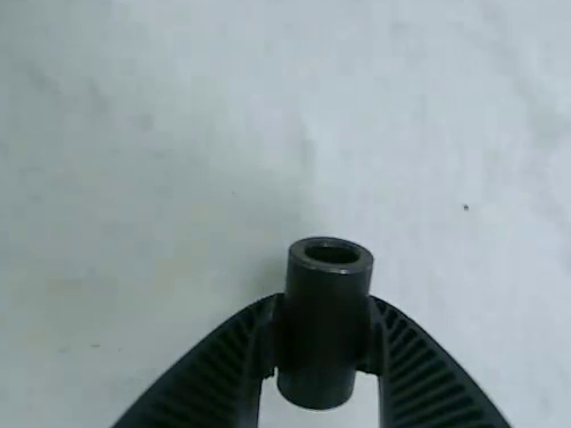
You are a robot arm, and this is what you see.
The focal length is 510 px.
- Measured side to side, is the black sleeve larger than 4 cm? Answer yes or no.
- No
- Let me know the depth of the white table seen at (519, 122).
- 12.9 cm
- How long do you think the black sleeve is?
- 4.2 cm
